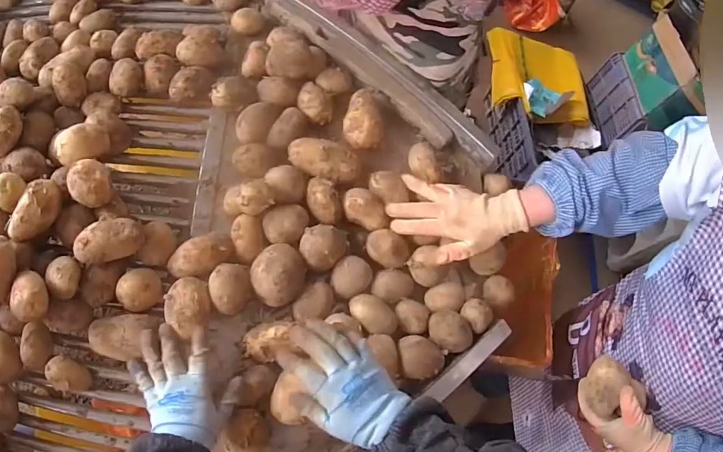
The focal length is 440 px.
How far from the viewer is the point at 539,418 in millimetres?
811

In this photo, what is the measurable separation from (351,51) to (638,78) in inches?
41.07

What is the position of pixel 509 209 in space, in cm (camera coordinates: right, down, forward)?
(19.8, -2.2, 55.7)

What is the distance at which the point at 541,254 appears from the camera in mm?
741

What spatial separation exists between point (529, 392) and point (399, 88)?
692mm

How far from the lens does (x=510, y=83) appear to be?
4.535 feet

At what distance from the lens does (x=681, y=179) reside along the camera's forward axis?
1.406ft

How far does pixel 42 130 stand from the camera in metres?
0.51

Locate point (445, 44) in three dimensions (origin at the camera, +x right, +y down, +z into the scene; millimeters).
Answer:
(136, -268, 609)

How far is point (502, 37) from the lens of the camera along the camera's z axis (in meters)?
1.44

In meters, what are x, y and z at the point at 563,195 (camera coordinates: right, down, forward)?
(0.269, -0.039, 0.531)

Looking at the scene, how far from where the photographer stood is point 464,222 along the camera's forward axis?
571mm

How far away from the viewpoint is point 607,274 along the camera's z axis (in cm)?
135.7

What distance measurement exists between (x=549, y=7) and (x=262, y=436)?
2.03m

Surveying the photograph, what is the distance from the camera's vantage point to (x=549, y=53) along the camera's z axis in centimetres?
140.4
